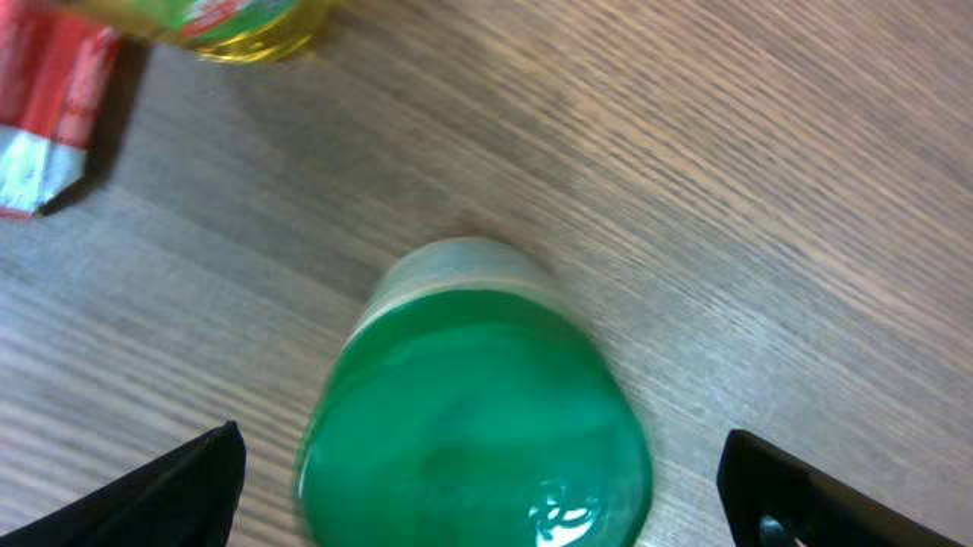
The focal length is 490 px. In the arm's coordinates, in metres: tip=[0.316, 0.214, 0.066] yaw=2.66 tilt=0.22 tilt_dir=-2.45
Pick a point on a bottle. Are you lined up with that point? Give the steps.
Bottle: at (475, 448)
Going straight down, the gripper lands at: (480, 453)
Gap right in the image ≈ -0.002 m
Gap up in the image ≈ 0.008 m
Image right, in the arm's axes = (cos(yaw), sin(yaw)) = (cos(2.66), sin(2.66)) = (-0.886, 0.463)
Image up, in the arm's axes = (-sin(yaw), cos(yaw)) = (-0.463, -0.886)
Move = gap right · image right + gap up · image up = -0.002 · (-0.886, 0.463) + 0.008 · (-0.463, -0.886) = (-0.002, -0.008) m
New position = tip + move = (0.316, 0.214) + (-0.002, -0.008) = (0.314, 0.206) m
Distance to move = √((-0.002)² + (-0.008)²) = 0.008 m
Lined up (within 0.02 m)? 0.008 < 0.02, so yes
